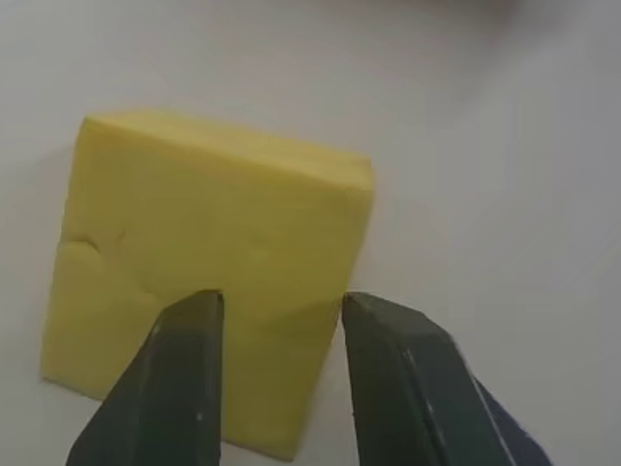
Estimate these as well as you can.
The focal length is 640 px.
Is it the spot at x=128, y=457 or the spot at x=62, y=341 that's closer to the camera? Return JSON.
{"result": "spot at x=128, y=457"}

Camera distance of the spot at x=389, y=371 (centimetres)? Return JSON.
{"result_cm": 7.5}

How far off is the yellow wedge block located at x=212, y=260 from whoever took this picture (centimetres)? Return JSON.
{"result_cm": 9.9}

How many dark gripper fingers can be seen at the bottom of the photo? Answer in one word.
Two

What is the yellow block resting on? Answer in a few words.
A plain, pale grey surface

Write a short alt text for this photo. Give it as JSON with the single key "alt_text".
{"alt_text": "A robot gripper's dark fingers reach towards a yellow block with a small dent in its left edge, on a pale surface."}

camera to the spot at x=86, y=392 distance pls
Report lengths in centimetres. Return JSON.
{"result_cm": 10.7}

